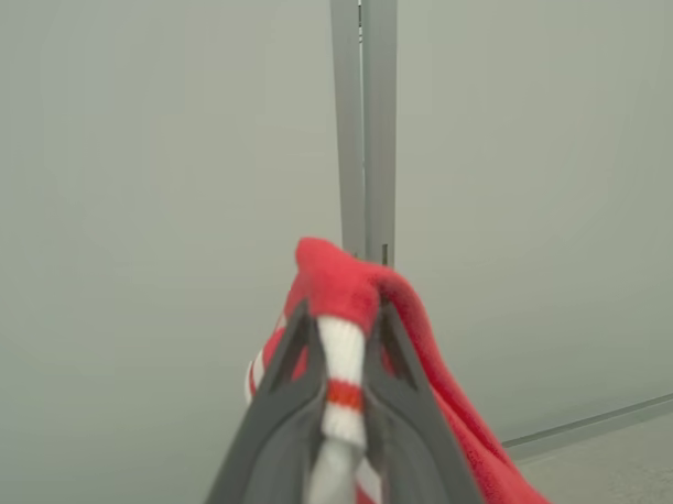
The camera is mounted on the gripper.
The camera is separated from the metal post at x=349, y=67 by 57.0cm.
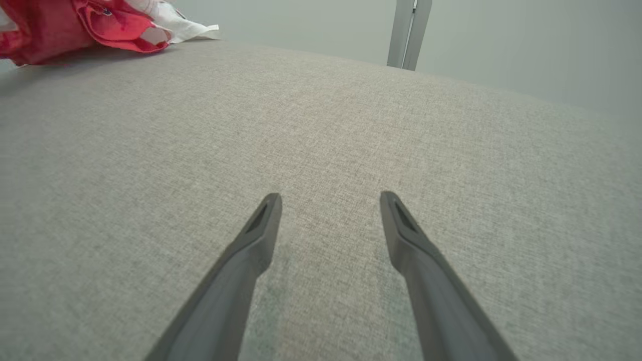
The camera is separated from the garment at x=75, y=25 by 28.0cm.
